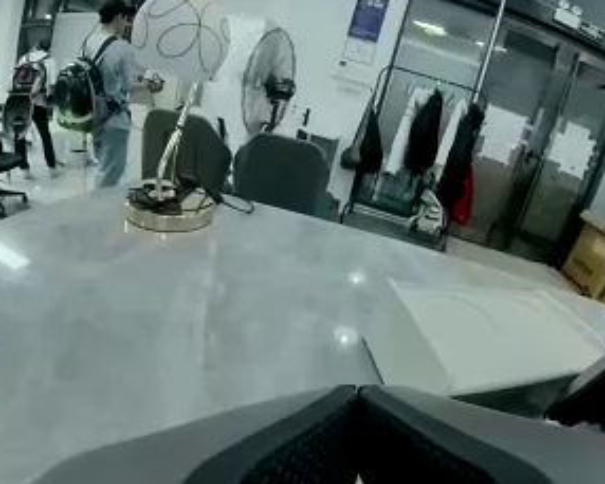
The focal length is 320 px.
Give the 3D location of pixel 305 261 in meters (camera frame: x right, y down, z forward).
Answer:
(0.005, 0.029, 0.489)

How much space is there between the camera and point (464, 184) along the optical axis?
8.543 ft

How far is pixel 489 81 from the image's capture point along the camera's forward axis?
2.618 m

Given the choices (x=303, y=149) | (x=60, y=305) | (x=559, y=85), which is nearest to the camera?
(x=60, y=305)

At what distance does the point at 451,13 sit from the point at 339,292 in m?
3.416

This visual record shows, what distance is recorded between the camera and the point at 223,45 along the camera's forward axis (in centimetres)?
37.9

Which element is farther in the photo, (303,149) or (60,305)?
(303,149)

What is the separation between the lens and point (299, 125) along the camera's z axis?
9.729 feet

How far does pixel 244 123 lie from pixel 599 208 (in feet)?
12.867

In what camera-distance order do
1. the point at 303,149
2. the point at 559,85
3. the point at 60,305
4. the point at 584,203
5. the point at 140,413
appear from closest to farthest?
the point at 140,413 < the point at 60,305 < the point at 303,149 < the point at 559,85 < the point at 584,203

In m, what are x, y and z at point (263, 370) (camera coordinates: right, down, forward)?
(-0.037, 0.115, 0.277)

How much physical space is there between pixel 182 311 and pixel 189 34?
1.044 ft

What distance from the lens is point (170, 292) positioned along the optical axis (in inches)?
13.89

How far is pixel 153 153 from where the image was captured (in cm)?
136.5

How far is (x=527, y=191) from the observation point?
286.8 cm

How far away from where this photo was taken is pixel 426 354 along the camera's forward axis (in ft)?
0.739

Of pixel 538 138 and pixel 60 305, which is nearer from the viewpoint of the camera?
pixel 60 305

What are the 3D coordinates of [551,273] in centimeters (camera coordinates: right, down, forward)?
(265.8, 36.3, 282.7)

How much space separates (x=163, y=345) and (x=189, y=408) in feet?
0.242

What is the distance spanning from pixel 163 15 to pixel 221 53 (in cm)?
8.7

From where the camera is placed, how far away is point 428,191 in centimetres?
281.1

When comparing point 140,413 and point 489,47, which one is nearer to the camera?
point 140,413

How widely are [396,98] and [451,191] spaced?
3.506 feet
